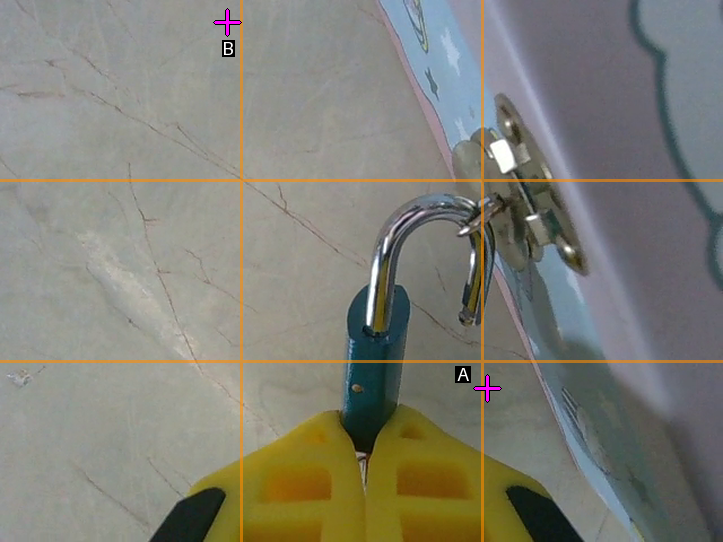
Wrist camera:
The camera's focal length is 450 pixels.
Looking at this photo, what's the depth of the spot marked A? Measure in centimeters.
Around 11.8 cm.
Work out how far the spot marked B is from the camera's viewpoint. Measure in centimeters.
About 11.5 cm.
